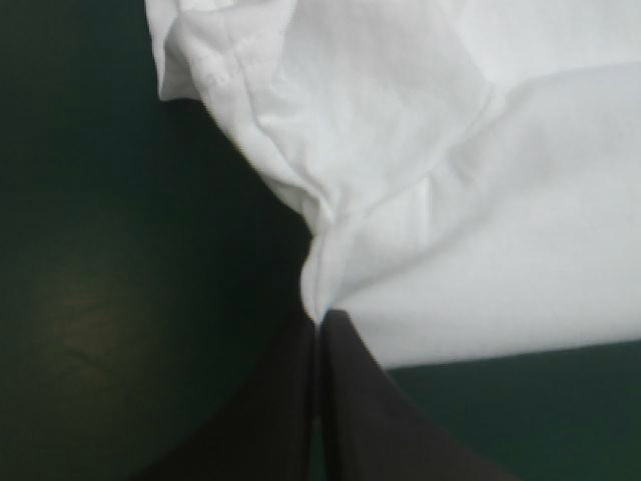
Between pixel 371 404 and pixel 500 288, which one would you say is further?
pixel 500 288

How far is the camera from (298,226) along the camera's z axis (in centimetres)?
17.6

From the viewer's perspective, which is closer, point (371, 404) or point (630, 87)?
point (371, 404)

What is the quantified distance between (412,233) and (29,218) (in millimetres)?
131

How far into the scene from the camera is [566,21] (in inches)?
7.26

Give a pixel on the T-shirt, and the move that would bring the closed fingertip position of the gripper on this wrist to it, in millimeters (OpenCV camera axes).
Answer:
(451, 200), offset (45, -37, 52)

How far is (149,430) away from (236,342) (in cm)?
4.1

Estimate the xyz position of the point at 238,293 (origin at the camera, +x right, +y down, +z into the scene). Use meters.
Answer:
(-0.027, 0.027, 0.174)

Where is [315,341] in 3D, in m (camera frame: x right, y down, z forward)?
(0.000, 0.026, 0.102)

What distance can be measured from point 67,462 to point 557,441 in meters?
0.171

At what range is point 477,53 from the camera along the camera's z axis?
0.593 ft

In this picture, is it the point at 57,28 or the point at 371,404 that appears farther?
the point at 57,28

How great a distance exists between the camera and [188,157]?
0.175 metres

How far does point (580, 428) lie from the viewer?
179mm

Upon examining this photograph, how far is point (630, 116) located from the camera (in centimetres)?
18.2

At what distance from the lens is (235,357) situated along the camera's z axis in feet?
0.570

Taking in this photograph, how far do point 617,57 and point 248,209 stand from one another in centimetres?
14.8

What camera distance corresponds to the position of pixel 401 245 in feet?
0.534
